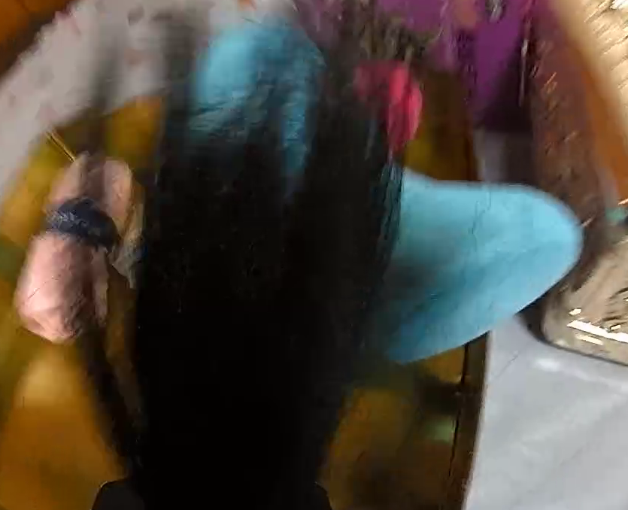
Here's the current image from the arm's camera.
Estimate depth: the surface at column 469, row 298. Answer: 10.7 cm.
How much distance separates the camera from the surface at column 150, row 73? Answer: 38.4 cm.
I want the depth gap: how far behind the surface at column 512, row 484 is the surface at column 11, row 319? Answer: 9.6 cm.
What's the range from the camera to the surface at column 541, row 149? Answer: 20.9 cm.
